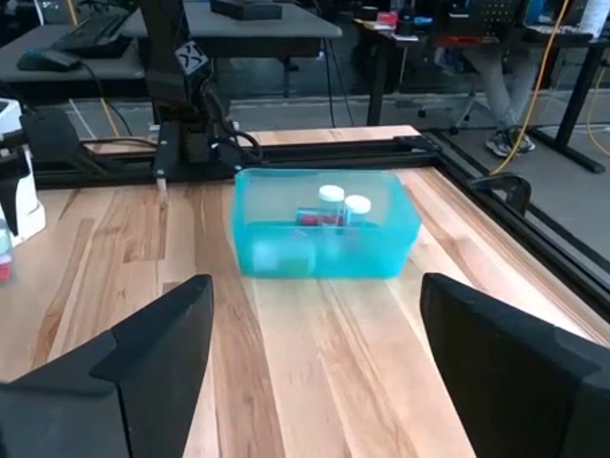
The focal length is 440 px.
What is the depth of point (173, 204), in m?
0.550
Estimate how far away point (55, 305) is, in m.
0.390
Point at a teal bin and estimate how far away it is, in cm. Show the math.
Pixel: (325, 230)
Edges: (232, 222), (419, 225)
Size in the image = sqrt((419 - 232)**2 + (225 - 222)**2) = 187 px
Real size ~ 17.6 cm
Depth = focal length * real size / size in the image = 440 * 17.6 / 187 = 41.4 cm
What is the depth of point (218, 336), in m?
0.367
